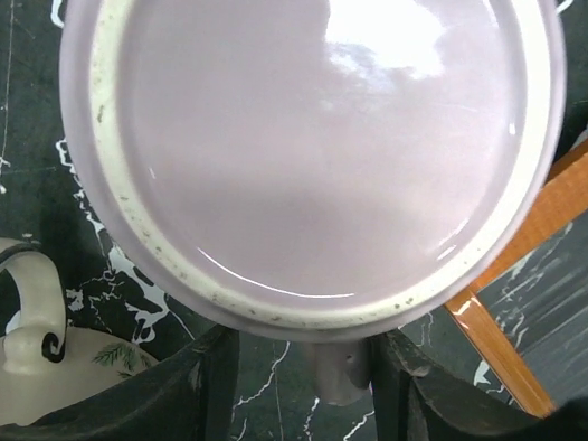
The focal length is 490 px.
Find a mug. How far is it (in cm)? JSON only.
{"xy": [311, 142], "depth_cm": 9.6}
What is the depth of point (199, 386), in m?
0.099
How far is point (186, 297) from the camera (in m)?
0.104
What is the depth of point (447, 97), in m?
0.096
